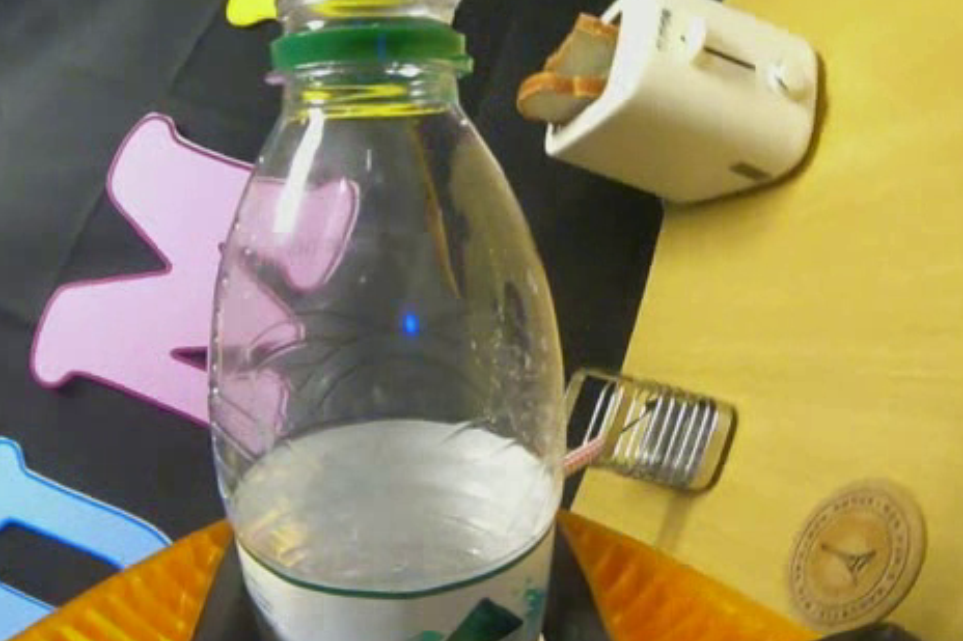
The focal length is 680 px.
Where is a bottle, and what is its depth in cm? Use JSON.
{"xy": [384, 374], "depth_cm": 9.8}
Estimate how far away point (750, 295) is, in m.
0.490
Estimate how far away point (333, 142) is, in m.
0.101
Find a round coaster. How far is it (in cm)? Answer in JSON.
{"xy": [856, 561], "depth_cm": 25.7}
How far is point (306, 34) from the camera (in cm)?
9.9
